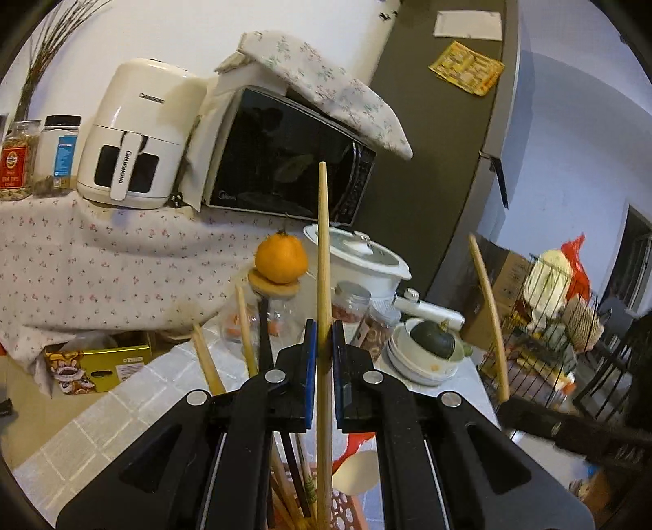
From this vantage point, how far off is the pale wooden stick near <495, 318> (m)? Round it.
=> 0.13
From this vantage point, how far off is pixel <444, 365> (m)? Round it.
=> 0.41
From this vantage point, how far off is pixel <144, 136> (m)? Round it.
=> 0.32
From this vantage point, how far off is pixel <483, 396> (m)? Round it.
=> 0.44
